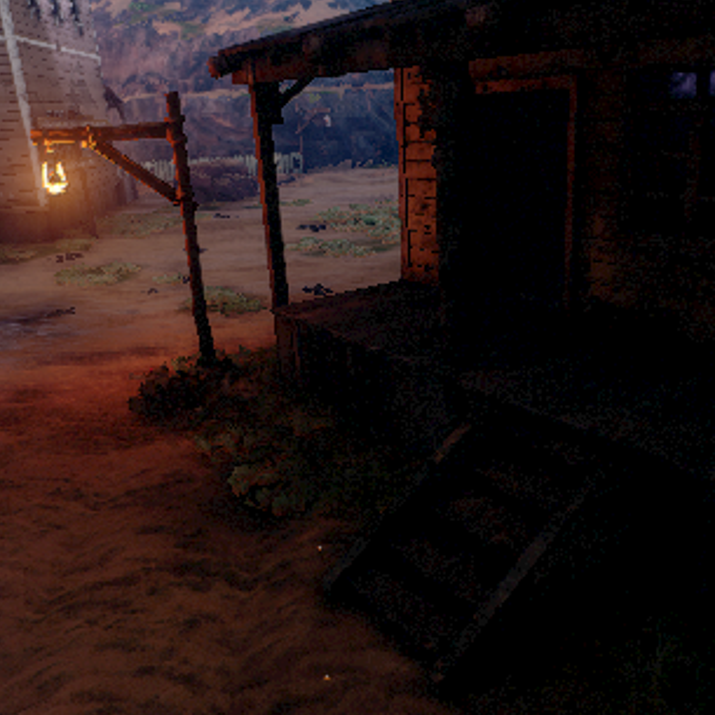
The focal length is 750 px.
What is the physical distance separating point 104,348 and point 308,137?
89.6 feet

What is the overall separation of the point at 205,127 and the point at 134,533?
33262mm

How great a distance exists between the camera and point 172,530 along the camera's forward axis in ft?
20.2

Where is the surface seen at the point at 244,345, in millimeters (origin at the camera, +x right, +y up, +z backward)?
(-1596, 159, -10906)

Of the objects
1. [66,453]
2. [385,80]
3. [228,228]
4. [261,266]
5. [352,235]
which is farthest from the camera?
[385,80]

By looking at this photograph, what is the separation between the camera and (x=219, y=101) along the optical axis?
37003mm

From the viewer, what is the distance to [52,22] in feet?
71.7

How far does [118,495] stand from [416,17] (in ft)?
15.2

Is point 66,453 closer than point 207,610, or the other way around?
point 207,610

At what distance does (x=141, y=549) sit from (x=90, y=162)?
1615cm

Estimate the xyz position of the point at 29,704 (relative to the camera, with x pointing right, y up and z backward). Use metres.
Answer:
(-1.90, -2.02, -4.42)

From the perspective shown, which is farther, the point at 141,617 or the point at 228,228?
the point at 228,228

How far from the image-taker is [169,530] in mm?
6149

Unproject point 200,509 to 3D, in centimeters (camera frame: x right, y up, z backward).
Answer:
(-132, -130, -640)

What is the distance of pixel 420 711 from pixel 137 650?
74.0 inches

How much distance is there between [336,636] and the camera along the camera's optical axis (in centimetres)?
474

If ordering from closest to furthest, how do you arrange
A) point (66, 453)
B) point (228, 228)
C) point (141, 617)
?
point (141, 617) → point (66, 453) → point (228, 228)

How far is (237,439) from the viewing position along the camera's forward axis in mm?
7657

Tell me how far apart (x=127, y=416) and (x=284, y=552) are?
3.61 metres

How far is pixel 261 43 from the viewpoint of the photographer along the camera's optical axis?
6.94 metres

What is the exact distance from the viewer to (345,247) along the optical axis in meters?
17.2

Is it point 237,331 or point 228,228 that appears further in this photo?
point 228,228

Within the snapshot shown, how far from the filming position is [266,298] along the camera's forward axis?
1352cm
